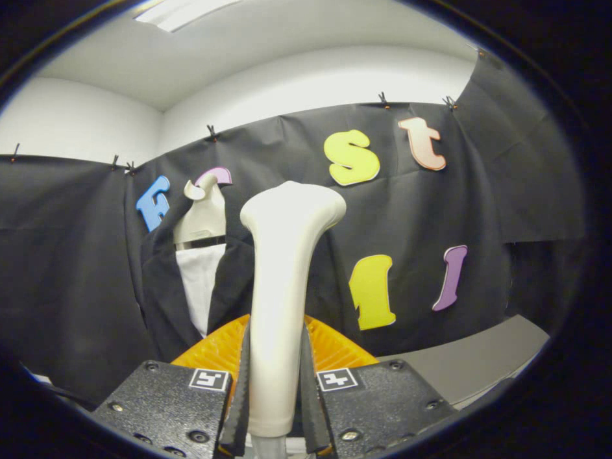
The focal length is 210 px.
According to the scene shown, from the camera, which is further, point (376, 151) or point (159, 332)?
point (376, 151)

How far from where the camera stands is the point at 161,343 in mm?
283

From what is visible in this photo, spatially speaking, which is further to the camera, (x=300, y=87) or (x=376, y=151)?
(x=300, y=87)

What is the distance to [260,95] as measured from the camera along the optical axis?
92.7 cm

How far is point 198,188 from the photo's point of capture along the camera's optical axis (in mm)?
348

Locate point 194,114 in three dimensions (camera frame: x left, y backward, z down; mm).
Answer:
(702, -1031, -889)

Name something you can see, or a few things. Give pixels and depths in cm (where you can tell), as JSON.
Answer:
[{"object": "white shirt", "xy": [198, 282], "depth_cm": 30.4}, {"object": "grey tabletop", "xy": [473, 363]}, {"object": "garment steamer", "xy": [281, 282], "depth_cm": 12.0}, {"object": "mannequin", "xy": [201, 213], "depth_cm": 34.0}, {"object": "dark jacket", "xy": [161, 288], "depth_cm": 29.0}]

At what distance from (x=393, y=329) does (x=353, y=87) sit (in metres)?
1.22

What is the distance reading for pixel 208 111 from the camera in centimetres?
99.9

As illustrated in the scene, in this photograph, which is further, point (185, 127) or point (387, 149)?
point (185, 127)

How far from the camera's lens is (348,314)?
0.890 ft

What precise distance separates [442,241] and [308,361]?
0.78 meters

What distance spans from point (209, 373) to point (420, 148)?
91.2 centimetres

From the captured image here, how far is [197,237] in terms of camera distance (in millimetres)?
330

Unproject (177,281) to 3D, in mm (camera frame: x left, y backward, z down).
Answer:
(220, -303, 105)

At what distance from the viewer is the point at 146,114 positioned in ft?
3.32

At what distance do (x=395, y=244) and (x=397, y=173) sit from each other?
29.8 cm

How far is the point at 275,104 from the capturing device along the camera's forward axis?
0.89 meters
